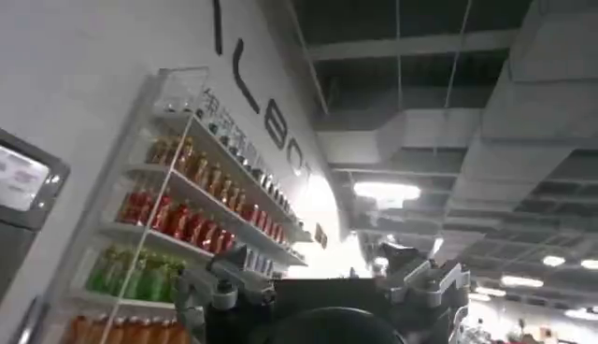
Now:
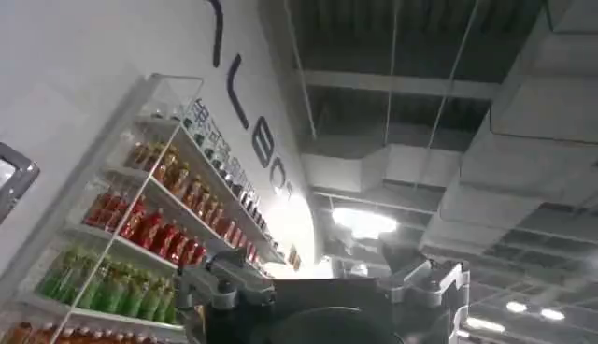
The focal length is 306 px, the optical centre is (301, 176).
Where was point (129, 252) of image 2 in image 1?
[163, 244]
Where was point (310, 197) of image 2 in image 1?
[329, 174]
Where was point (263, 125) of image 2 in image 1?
[273, 108]
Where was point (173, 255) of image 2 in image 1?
[203, 243]
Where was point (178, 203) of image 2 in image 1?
[202, 192]
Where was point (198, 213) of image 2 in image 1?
[222, 200]
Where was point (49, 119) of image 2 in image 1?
[71, 126]
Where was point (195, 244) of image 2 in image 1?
[223, 230]
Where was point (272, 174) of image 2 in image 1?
[289, 155]
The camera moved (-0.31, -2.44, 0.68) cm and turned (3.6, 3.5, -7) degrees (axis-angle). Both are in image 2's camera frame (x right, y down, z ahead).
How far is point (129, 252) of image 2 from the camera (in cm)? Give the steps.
Match in image 1: (163, 244)
Lens distortion: small
Corrected for the turn = (163, 244) rotated by (-3.6, -3.5, 7) degrees = (129, 247)
Parallax in y = 247 − 252 = -5 px, too small to triangulate
Depth by eye ≈ 139.5 cm
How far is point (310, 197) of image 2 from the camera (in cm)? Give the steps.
Match in image 1: (329, 174)
Lens distortion: small
Corrected for the turn = (329, 174) rotated by (-3.6, -3.5, 7) degrees = (309, 195)
Parallax in y = 195 − 197 = -2 px, too small to triangulate
Depth by eye ≈ 495.2 cm
